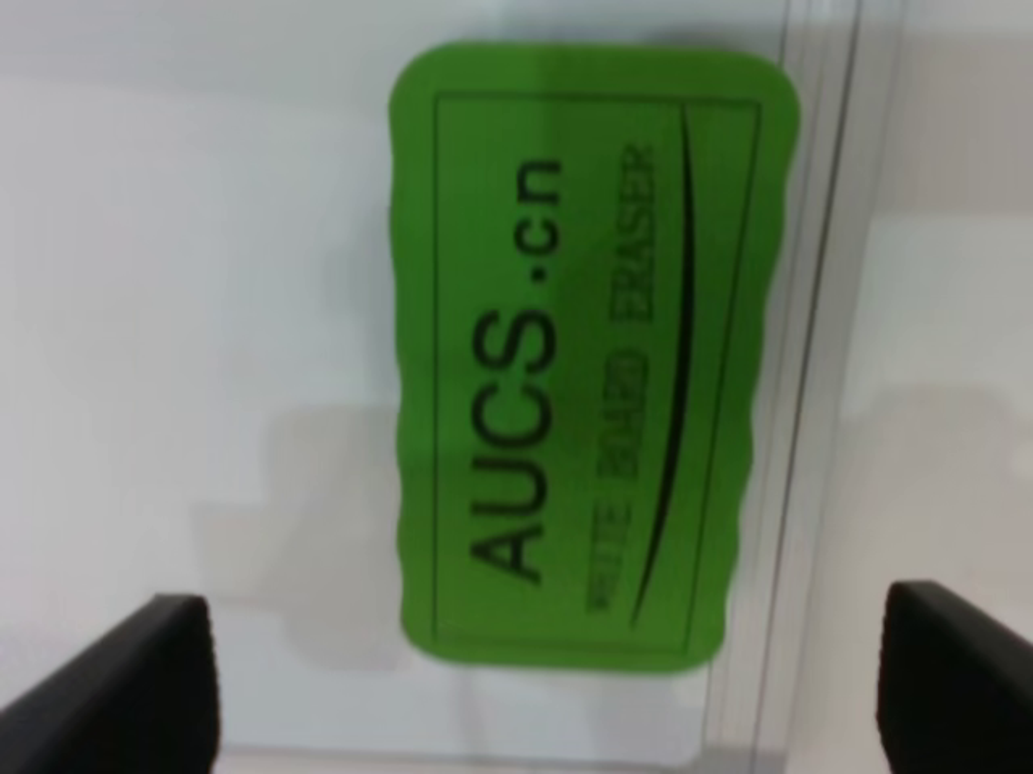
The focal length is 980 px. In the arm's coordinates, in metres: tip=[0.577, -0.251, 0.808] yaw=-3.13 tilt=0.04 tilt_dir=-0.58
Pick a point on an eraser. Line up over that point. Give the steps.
Eraser: pixel (589, 357)
Going straight down, the gripper lands at: (534, 436)
Error right in the picture ≈ 0.009 m
Error up in the picture ≈ 0.016 m
Picture right, in the arm's axes = (cos(yaw), sin(yaw)) = (cos(-3.13), sin(-3.13)) = (-1.000, -0.012)
Picture up, in the arm's axes = (-sin(yaw), cos(yaw)) = (0.012, -1.000)
Move = error right · picture right + error up · picture up = 0.009 · (-1.000, -0.012) + 0.016 · (0.012, -1.000) = (-0.009, -0.016) m
Target = tip + move = (0.577, -0.251) + (-0.009, -0.016) = (0.568, -0.267) m
Distance to move = √((-0.009)² + (-0.016)²) = 0.018 m
Lined up to begin with (within 0.02 m)? 0.018 < 0.02, so yes
